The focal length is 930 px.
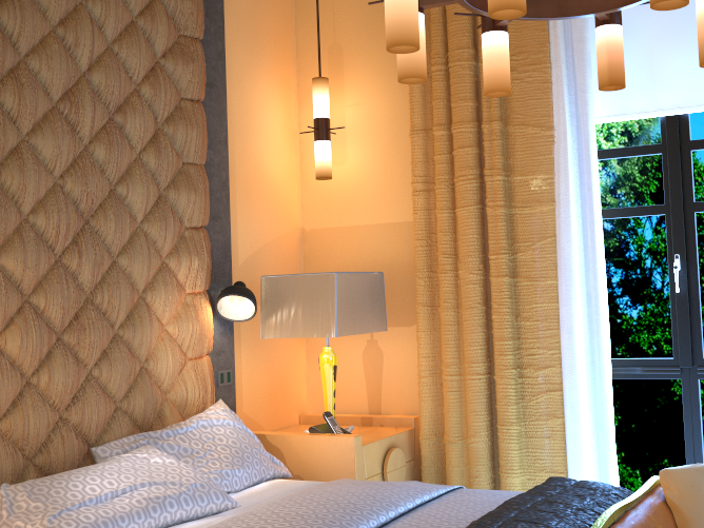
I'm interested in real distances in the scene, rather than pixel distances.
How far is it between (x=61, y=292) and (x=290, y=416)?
5.83ft

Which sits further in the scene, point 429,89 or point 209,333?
point 429,89

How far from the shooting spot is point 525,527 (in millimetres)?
2777

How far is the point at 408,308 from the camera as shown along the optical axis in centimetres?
486

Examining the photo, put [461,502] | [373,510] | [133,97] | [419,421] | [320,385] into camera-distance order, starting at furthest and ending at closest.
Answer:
1. [320,385]
2. [419,421]
3. [133,97]
4. [461,502]
5. [373,510]

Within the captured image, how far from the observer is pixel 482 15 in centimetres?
297

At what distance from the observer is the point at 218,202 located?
14.7 feet

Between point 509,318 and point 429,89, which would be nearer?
point 509,318

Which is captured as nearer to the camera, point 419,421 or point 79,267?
point 79,267

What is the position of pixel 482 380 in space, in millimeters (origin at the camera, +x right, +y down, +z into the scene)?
(620, 556, 4430)

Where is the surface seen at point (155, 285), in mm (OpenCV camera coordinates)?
(-830, 88, 4044)

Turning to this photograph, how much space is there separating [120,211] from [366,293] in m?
1.25

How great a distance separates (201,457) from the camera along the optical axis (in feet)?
12.6

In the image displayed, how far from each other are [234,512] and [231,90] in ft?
7.02

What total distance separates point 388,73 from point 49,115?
194 cm

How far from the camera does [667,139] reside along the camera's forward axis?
14.5 ft

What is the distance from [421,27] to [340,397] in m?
2.74

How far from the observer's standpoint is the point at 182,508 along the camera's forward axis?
3347 mm

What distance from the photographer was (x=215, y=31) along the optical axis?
178 inches

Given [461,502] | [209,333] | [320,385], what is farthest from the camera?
[320,385]

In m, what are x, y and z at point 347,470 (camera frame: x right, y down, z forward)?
(-0.02, 0.93, 4.23)

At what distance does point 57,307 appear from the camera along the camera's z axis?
11.7 ft

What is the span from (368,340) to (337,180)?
88 centimetres
